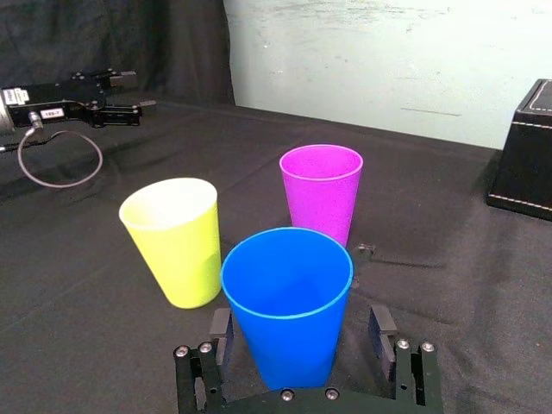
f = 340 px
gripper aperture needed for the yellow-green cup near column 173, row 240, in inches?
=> 2.1
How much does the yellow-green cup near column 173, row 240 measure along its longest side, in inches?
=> 3.7
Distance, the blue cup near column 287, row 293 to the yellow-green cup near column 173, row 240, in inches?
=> 3.1
